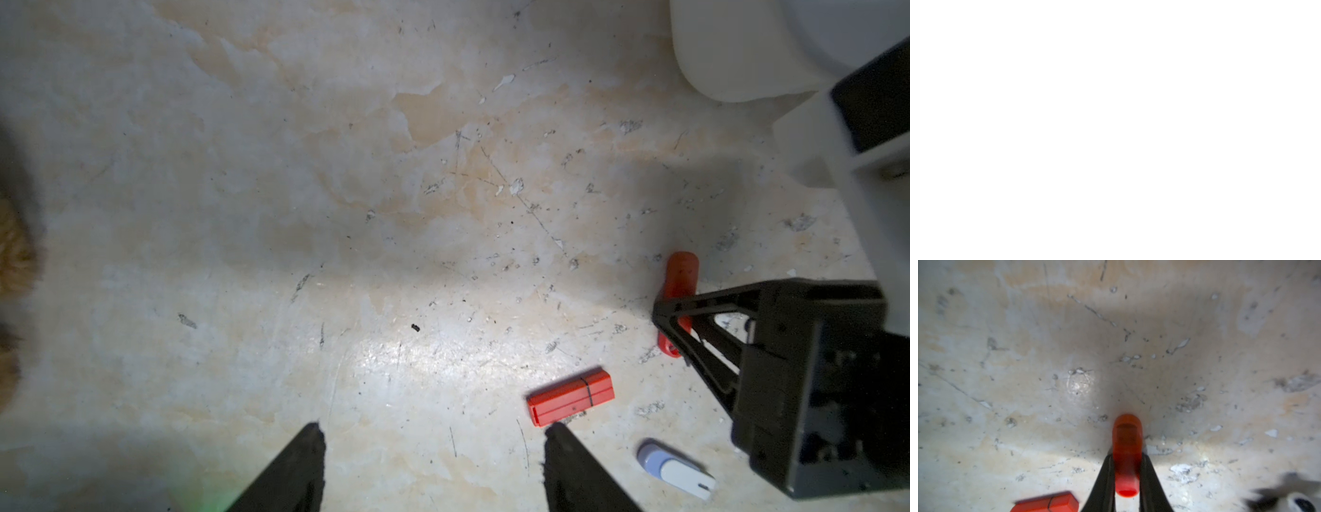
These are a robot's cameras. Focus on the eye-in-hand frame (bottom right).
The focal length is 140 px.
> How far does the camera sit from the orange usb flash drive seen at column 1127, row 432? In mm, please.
76 millimetres.
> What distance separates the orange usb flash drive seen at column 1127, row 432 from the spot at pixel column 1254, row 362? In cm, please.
6.9 centimetres.
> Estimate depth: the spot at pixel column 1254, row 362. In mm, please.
66 millimetres.
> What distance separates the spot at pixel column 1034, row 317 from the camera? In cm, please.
6.0 centimetres.
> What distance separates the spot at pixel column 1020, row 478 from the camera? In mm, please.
103 millimetres.
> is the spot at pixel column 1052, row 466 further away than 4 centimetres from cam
Yep.
